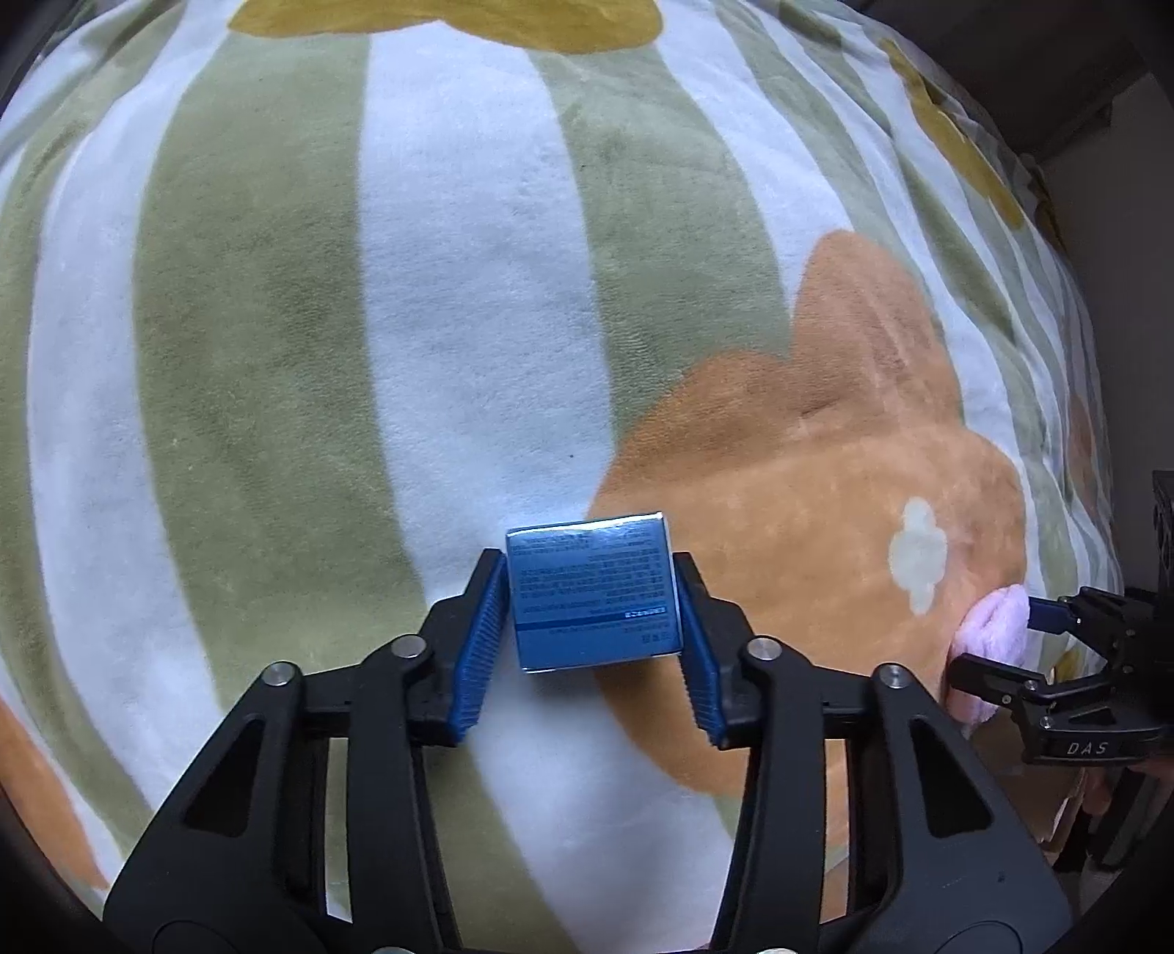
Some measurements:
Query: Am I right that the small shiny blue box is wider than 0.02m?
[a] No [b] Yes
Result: b
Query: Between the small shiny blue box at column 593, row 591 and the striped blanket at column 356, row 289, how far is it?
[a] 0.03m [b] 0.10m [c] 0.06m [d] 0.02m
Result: b
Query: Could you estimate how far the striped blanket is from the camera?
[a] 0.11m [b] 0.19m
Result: a
